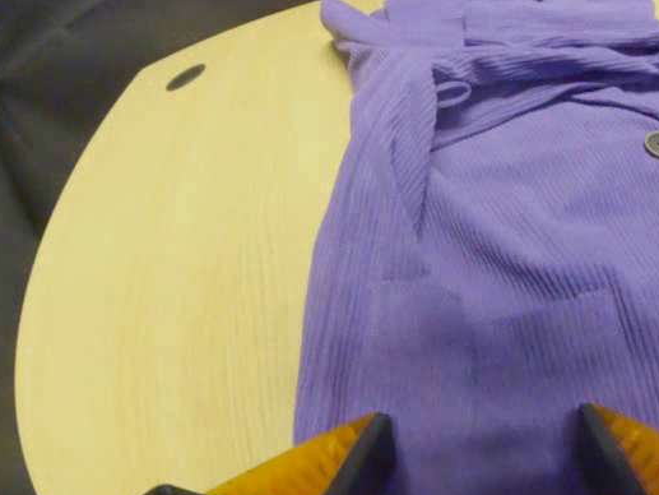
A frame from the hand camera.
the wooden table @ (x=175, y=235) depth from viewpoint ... 27.7 centimeters
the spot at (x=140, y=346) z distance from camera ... 23.1 centimeters
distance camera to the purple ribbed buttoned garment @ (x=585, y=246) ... 15.3 centimeters
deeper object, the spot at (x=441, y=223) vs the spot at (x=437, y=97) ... the spot at (x=437, y=97)
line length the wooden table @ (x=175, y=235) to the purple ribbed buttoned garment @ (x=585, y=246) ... 25.6 centimeters
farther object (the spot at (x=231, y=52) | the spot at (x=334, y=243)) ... the spot at (x=231, y=52)
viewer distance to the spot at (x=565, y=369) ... 13.0 centimeters
